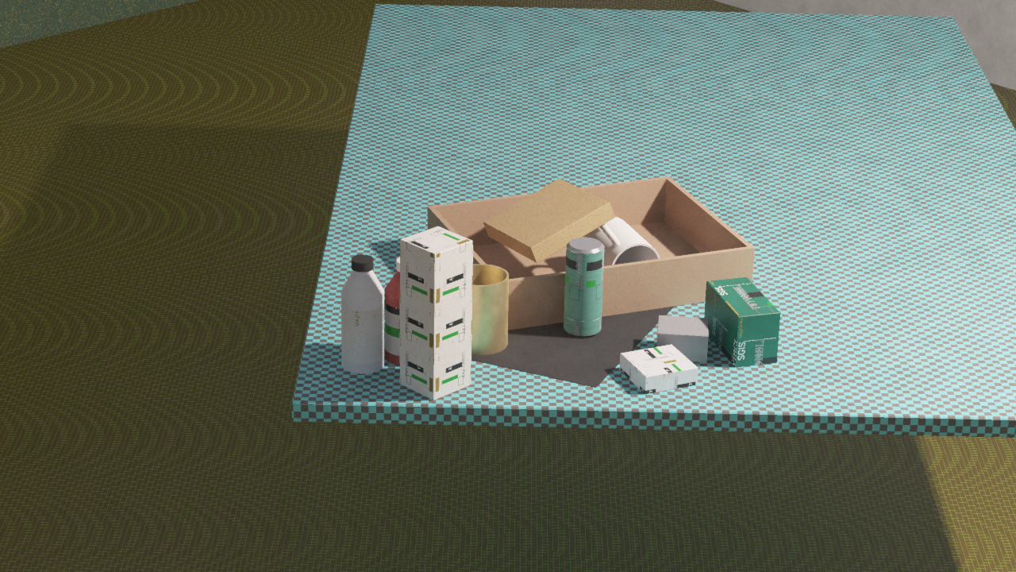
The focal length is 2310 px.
Prompt: How much greater is the camera distance to point 273,433 than to the box @ 685,335?
Options: 1.2m | 0.6m
Response: 1.2m

Prompt: How far are the box @ 685,335 and the bottle @ 363,318 from each other?
Options: 0.3m | 0.7m | 0.4m
Response: 0.4m

Prompt: Tell me how far into the scene the can @ 583,287 sits, measured from the camera.
Options: 1.6m | 0.8m | 6.4m | 3.2m
Response: 3.2m

Prompt: For this image, determine the depth of the bottle @ 363,318.
Options: 5.7m | 0.9m | 3.1m | 1.7m
Response: 3.1m

Prompt: Using depth, how far is the can @ 583,287 from point 646,230?
Options: 0.4m | 0.2m
Response: 0.4m

Prompt: Range to point 735,179?
Options: 16.7m | 8.0m | 3.8m
Response: 3.8m

Prompt: Which is farther away in this picture, point 115,90 or point 532,185?
Options: point 115,90 | point 532,185
Response: point 115,90

Prompt: Please tell me the depth of point 898,389 as seen from the camera.
Options: 6.8m | 3.1m
Response: 3.1m

